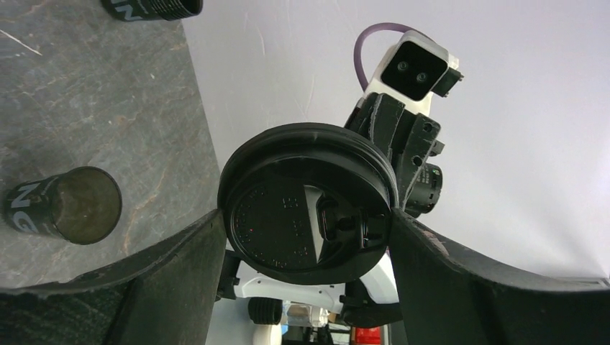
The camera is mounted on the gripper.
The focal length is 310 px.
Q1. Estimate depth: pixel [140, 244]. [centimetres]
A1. I'd estimate 53.9 cm.

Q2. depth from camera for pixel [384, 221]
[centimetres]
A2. Its depth is about 13.7 cm.

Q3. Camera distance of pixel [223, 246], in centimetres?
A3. Close to 13.6 cm.

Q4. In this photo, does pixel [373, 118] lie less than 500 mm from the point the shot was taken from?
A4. yes

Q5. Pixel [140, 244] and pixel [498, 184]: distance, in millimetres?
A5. 773 mm

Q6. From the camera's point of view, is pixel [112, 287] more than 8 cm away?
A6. no

